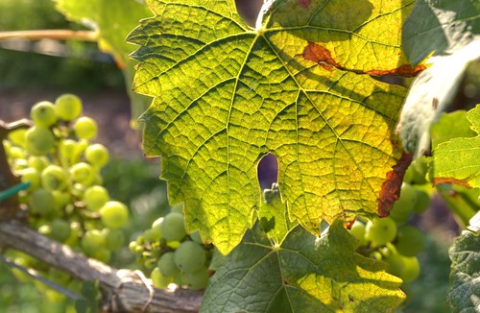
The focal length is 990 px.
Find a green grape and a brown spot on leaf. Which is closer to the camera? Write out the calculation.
Green grape: pixel (404, 204), depth ≈ 40.4 cm
Brown spot on leaf: pixel (393, 184), depth ≈ 33.1 cm
Compare the depths: 33.1 < 40.4
Closer: brown spot on leaf
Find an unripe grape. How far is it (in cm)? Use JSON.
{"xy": [190, 256], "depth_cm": 39.1}
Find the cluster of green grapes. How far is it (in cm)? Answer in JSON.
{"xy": [396, 235], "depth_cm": 41.3}
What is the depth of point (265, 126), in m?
0.34
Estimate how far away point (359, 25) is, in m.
0.33
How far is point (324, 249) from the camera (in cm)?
35.6
